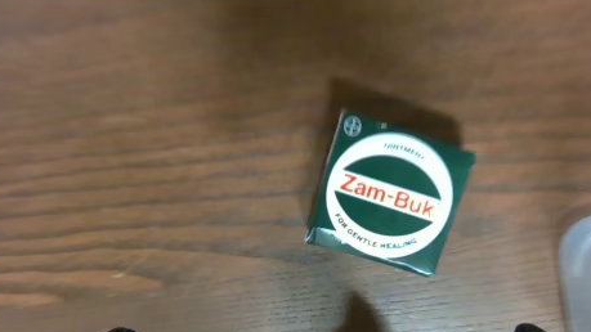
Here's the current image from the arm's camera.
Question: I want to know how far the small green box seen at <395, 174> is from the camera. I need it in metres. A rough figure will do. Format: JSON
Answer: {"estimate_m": 0.19}

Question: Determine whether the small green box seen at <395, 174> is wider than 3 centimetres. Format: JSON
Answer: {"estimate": true}

